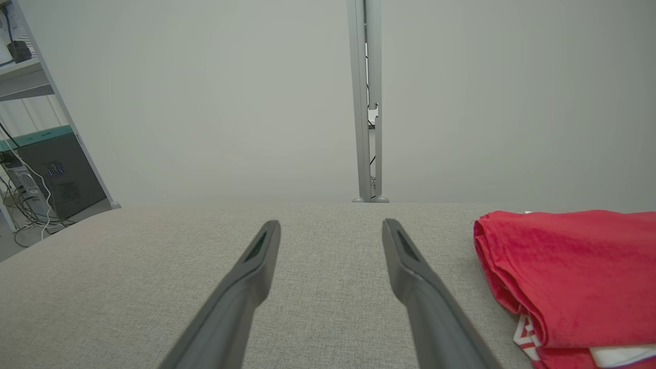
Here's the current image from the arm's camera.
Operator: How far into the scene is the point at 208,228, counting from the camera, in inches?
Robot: That's 16.6 inches.
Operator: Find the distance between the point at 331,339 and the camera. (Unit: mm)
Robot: That's 216 millimetres.
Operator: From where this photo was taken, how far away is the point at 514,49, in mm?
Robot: Approximately 539 millimetres.
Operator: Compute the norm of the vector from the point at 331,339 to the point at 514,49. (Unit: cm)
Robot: roughly 67.3 centimetres
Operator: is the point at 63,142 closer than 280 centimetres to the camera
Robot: yes
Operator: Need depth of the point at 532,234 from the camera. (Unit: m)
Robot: I'd estimate 0.230 metres.
